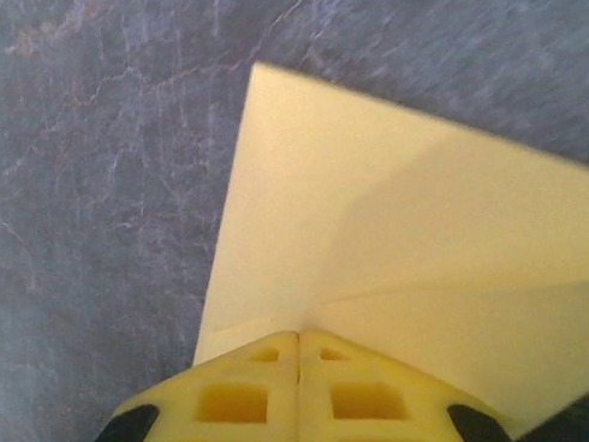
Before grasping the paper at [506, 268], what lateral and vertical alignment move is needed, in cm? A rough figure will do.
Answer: 3 right, 3 up
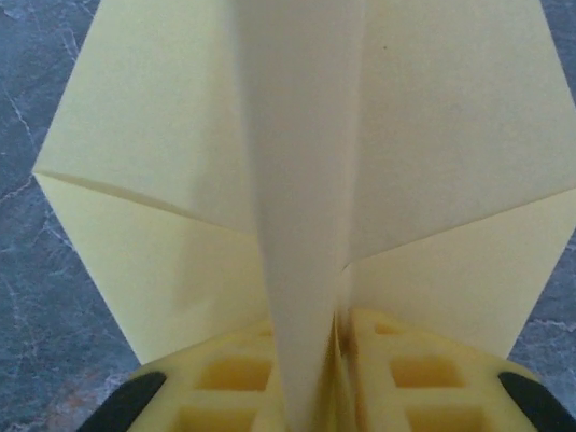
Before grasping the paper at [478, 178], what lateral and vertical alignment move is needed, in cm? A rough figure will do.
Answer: 3 right, 3 up
